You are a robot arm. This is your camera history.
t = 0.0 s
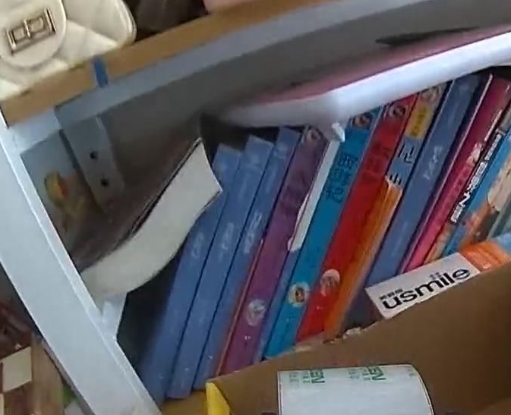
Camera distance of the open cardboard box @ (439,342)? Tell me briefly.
It's about 36.4 cm away.
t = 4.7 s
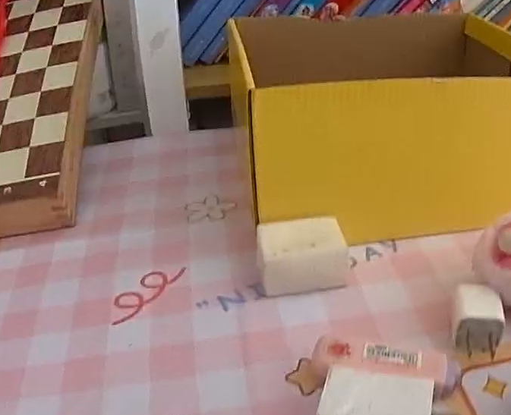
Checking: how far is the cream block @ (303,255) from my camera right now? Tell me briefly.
Approximately 33.1 cm.
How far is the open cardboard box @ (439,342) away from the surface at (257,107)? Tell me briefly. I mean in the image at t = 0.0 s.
It's about 20.6 cm.
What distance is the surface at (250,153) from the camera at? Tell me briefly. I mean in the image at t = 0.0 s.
About 44.1 cm.
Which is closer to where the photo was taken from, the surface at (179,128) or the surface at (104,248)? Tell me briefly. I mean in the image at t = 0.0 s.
I'd say the surface at (104,248).
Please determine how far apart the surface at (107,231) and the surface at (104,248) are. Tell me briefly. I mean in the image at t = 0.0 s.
The distance is about 4.2 cm.
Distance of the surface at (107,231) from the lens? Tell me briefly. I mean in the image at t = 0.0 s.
Somewhere near 45.5 cm.
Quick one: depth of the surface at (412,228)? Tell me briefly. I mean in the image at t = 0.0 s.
46.3 cm, roughly.
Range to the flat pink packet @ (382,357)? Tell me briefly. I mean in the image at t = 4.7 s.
I'd say 26.6 cm.
